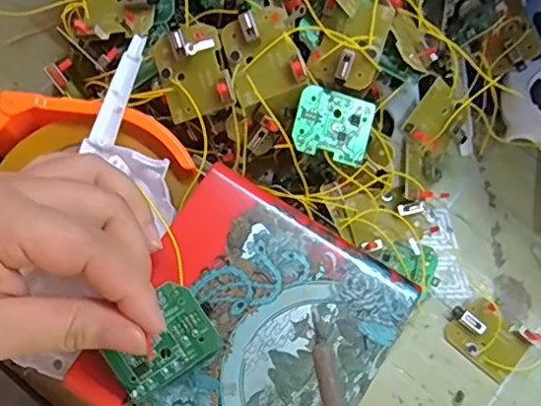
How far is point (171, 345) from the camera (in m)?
0.220
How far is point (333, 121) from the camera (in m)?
0.284
